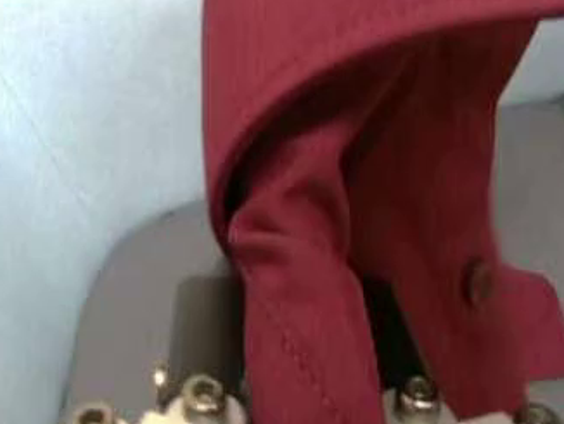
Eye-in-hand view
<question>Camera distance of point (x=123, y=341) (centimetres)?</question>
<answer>I'd say 57.5 cm.</answer>
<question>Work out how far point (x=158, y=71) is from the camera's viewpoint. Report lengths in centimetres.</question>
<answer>Looks like 58.0 cm.</answer>
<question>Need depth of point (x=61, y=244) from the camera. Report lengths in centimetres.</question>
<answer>Point (x=61, y=244) sits about 60.7 cm away.</answer>
